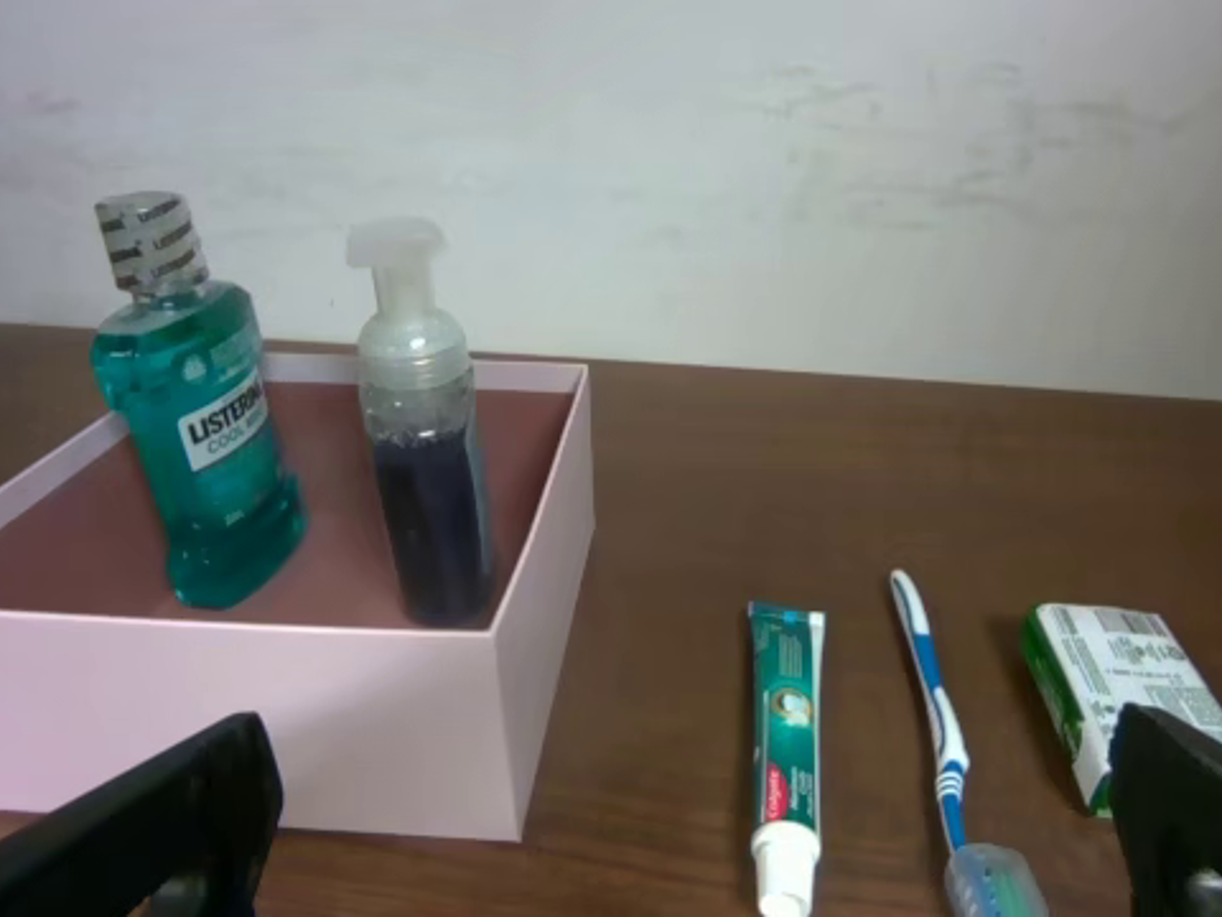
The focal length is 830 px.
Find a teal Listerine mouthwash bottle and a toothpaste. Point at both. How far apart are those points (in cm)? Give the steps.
Teal Listerine mouthwash bottle: at (179, 342), depth ≈ 32.0 cm
Toothpaste: at (785, 844), depth ≈ 25.6 cm
Offset in the image plane ≈ 28.1 cm
Depth offset = 32.0 − 25.6 = 6.4 cm
Straight-line distance = √(offset in the image plane² + depth offset²) = √(28.1² + 6.4²) = 28.8 cm
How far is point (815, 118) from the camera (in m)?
0.54
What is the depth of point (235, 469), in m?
0.36
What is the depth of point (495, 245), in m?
0.61
